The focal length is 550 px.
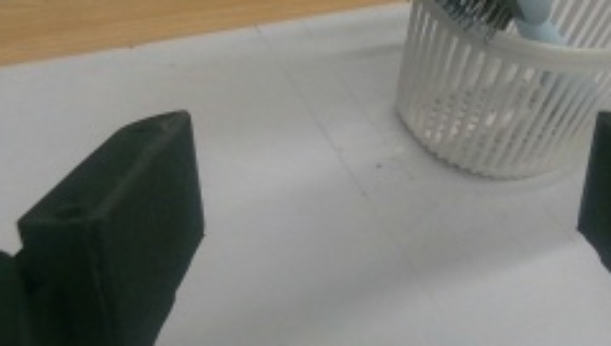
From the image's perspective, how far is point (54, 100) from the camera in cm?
31.3

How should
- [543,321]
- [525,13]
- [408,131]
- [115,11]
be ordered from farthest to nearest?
[115,11] > [408,131] > [543,321] > [525,13]

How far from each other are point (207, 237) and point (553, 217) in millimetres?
182

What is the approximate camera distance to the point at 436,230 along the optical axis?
10.87 inches

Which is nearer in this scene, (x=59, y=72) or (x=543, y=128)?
(x=543, y=128)

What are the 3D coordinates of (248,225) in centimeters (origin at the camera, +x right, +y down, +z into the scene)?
(-2.7, 2.5, 26.9)

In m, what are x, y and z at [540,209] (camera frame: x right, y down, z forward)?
(0.129, 0.020, 0.290)

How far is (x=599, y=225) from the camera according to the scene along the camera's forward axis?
0.324ft

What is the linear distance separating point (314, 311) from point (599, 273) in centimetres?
14.8

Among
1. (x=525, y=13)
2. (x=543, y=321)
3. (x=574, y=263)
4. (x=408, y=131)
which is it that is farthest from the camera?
(x=408, y=131)

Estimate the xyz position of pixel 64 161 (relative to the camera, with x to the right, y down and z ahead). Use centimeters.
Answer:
(-11.7, -0.5, 28.6)

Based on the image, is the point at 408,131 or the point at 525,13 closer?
the point at 525,13

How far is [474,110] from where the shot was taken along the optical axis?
0.266 meters

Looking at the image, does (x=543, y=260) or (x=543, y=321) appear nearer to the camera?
(x=543, y=321)

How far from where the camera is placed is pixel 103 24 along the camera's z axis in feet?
1.273

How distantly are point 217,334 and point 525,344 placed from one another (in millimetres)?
136

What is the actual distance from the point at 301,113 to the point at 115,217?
25.0 centimetres

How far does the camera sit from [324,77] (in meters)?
0.345

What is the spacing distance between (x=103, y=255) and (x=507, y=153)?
24.5 cm

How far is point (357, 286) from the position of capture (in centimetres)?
25.2

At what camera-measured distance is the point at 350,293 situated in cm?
24.9

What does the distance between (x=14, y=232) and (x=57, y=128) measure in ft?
0.214

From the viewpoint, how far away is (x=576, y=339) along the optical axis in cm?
24.2
